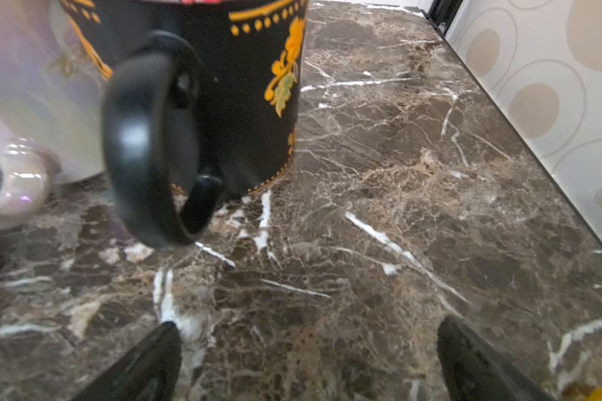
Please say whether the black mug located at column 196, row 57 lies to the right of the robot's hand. no
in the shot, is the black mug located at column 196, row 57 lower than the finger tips no
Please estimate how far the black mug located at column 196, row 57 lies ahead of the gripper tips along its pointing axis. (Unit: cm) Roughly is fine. 4
